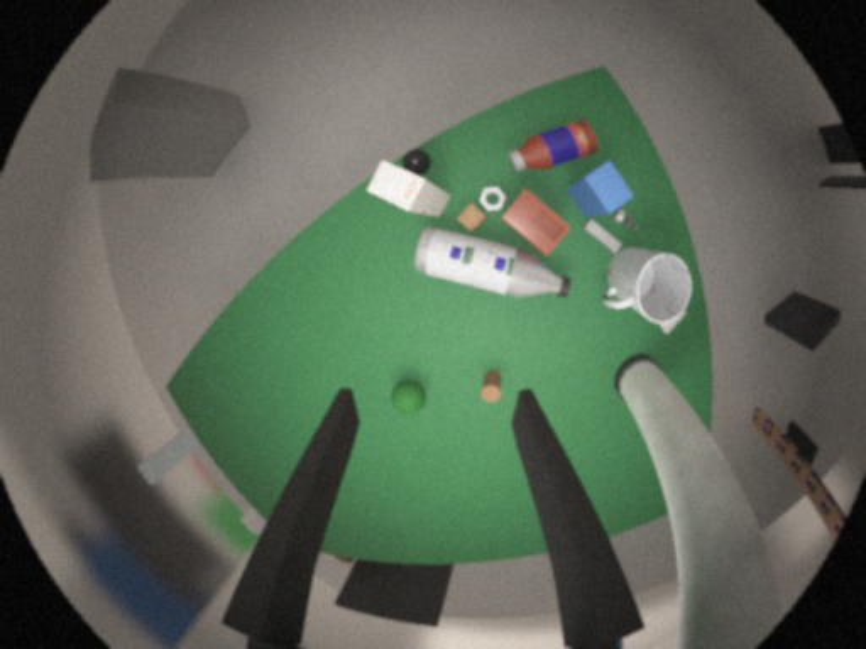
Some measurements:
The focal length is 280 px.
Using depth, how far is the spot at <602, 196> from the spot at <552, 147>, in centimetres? 10.0 cm
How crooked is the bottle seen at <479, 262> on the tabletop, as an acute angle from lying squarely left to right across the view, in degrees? 12°
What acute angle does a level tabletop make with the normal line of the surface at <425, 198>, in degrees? 0°
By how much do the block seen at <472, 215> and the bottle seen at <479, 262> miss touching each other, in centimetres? 0.7 cm
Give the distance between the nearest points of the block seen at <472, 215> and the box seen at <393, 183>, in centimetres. 2.9 cm
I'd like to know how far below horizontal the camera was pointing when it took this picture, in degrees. 67°
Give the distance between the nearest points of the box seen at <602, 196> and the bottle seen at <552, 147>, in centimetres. 2.4 cm
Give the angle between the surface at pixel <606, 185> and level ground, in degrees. 0°
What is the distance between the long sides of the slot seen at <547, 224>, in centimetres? 2.1 cm
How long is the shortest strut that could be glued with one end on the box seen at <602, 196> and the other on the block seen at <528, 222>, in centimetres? 4.3 cm
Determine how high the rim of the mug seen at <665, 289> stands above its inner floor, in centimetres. 10.5 cm
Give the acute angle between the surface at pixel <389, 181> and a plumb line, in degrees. 90°
